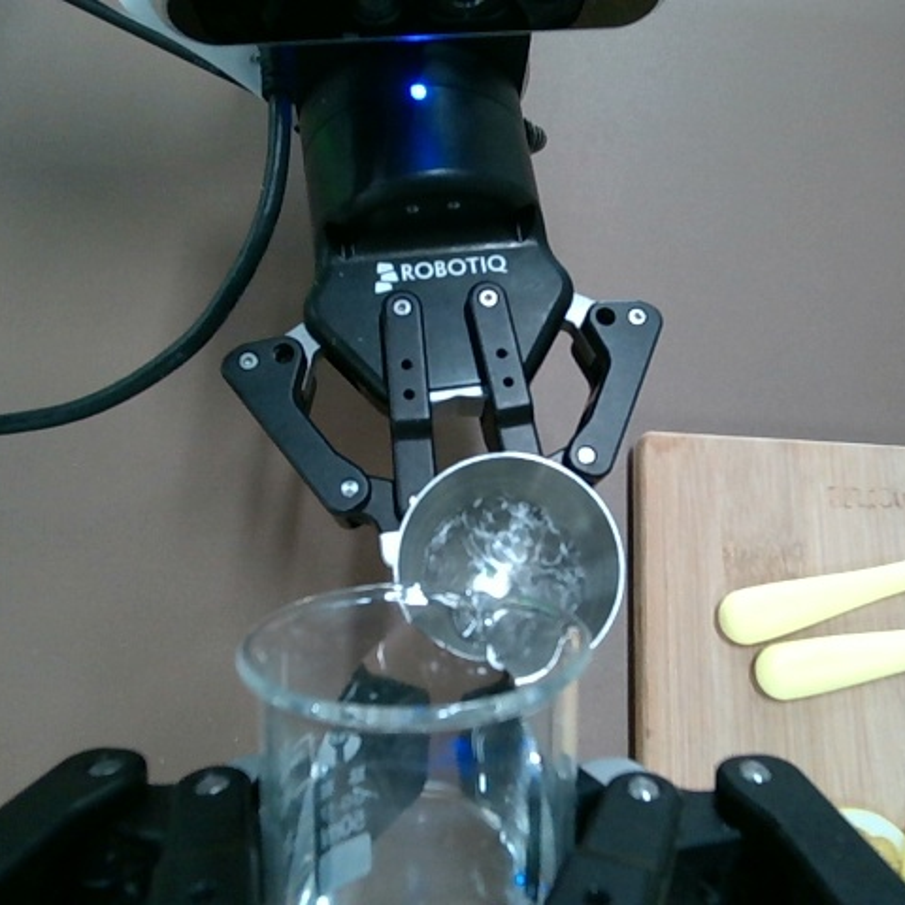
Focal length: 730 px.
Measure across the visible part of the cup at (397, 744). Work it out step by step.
Actual size ≈ 5.0 cm
Edges: (263, 744), (574, 744)
Apparent size = 574 − 263 = 311 px
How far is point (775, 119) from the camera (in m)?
0.407
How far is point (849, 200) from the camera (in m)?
0.394
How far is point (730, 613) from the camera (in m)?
0.300
